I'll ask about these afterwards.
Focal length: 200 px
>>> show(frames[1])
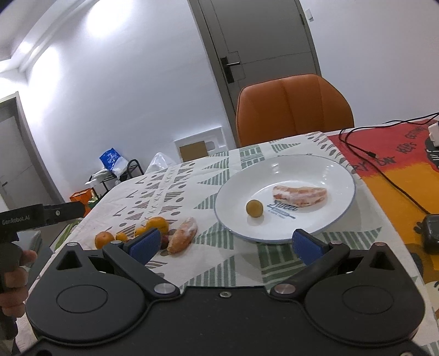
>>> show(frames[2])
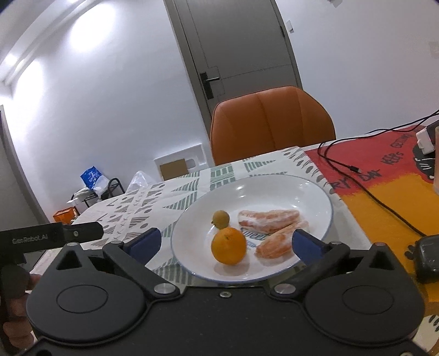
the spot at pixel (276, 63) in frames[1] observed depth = 1.440 meters
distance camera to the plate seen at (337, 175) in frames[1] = 0.279 meters
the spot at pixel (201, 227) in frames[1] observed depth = 0.317 meters
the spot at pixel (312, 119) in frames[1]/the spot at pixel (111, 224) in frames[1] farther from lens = the spot at pixel (312, 119) in frames[1]
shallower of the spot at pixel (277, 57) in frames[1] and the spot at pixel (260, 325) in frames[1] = the spot at pixel (260, 325) in frames[1]
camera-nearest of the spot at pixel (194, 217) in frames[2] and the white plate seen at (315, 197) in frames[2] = the white plate seen at (315, 197) in frames[2]
